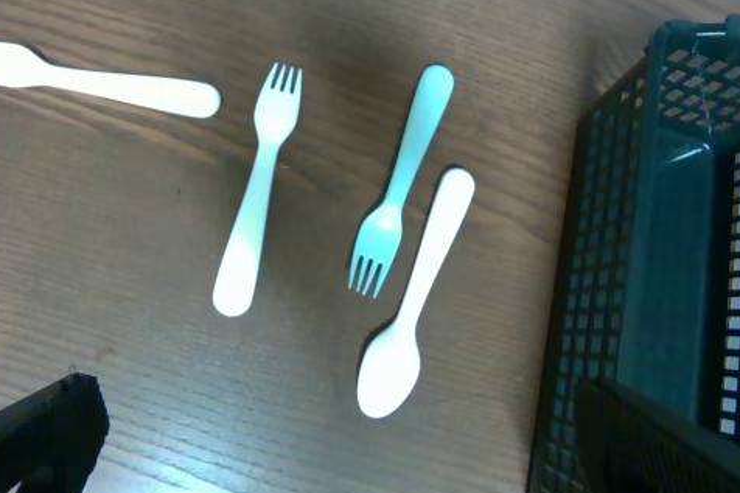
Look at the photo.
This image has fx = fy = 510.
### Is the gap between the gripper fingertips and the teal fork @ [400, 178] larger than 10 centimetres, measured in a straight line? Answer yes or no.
Yes.

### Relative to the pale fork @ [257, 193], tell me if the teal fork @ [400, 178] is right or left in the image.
Right.

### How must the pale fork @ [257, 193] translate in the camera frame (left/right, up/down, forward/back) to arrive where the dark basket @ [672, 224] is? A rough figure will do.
Right by 27 centimetres; down by 2 centimetres; forward by 3 centimetres.

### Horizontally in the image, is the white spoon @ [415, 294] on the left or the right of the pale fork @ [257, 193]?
Right.

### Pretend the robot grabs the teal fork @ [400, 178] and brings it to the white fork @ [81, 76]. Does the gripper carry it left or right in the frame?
Left.

